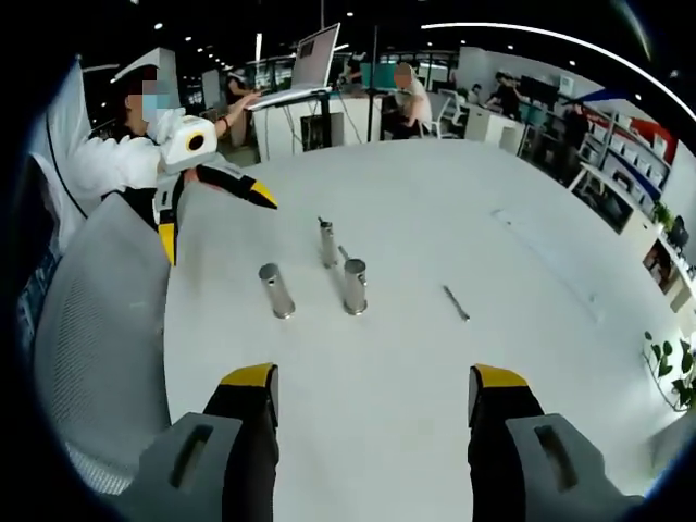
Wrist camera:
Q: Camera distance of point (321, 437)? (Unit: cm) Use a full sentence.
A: Point (321, 437) has a depth from the camera of 15.4 cm.
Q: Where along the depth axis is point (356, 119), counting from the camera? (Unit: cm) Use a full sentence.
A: In camera coordinates, point (356, 119) has a depth of 182.5 cm.
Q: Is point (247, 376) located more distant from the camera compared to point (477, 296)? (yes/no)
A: No
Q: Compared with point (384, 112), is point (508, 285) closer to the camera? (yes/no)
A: Yes
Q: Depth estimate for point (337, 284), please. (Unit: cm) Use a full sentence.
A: Seen from the camera, point (337, 284) lies at a depth of 27.0 cm.
